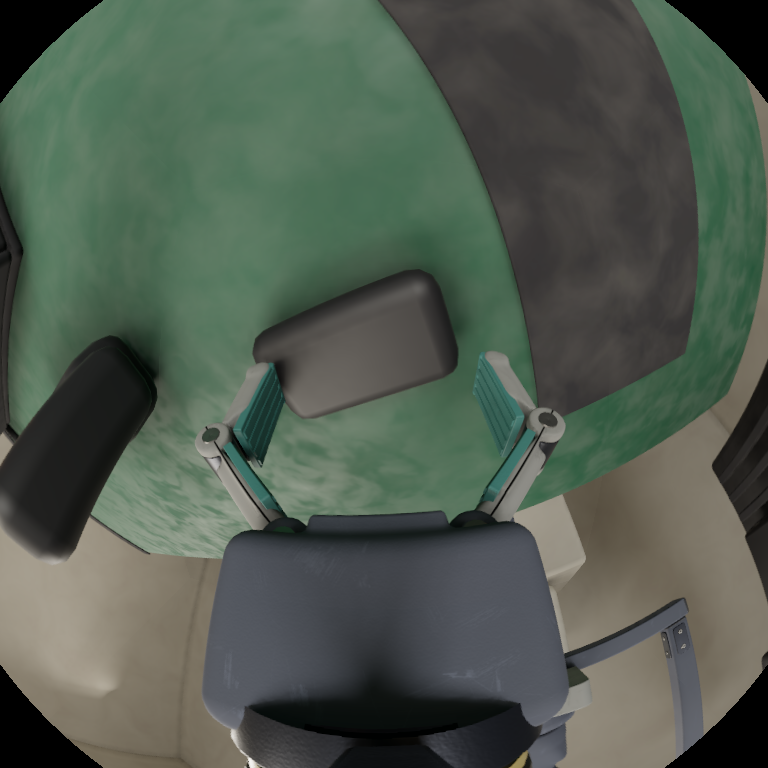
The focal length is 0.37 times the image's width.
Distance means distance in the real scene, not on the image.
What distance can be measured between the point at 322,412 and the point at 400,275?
8.2 centimetres

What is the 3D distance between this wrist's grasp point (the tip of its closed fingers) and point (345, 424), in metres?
0.068

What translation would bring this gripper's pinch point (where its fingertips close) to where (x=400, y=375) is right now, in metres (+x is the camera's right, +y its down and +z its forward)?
(0.011, 0.000, 0.001)

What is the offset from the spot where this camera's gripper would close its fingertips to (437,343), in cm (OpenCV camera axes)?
(2.8, -1.5, -0.9)

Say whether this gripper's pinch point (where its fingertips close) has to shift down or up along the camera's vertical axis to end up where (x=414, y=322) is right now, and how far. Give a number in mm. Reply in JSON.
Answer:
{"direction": "up", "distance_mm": 23}

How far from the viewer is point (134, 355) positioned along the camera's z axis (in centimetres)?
14.2

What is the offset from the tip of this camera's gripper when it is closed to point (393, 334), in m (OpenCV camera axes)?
(0.007, -0.018, -0.013)

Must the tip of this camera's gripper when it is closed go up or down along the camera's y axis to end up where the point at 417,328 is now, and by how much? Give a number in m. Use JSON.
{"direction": "up", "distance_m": 0.020}

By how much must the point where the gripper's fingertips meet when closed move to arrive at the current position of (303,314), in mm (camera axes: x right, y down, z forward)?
(-34, -28, -10)

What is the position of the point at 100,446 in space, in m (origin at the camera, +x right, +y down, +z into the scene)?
(-0.140, 0.031, 0.090)

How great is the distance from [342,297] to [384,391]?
2.01 inches

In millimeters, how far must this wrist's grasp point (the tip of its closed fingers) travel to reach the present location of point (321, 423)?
75

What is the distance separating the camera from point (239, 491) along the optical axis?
80mm

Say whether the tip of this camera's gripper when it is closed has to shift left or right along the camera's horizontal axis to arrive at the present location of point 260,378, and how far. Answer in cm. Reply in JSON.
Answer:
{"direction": "left", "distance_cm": 5.1}

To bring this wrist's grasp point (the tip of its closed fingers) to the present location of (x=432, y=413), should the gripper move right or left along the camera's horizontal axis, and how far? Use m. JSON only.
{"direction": "right", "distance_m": 0.036}

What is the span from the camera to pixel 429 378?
140 millimetres

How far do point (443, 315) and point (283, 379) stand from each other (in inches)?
3.26

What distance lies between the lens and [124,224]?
0.096m

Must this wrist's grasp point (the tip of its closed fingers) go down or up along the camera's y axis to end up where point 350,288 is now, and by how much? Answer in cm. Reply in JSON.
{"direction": "up", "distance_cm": 4.3}

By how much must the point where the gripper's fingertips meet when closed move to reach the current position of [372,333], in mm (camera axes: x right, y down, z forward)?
(-2, -18, -13)
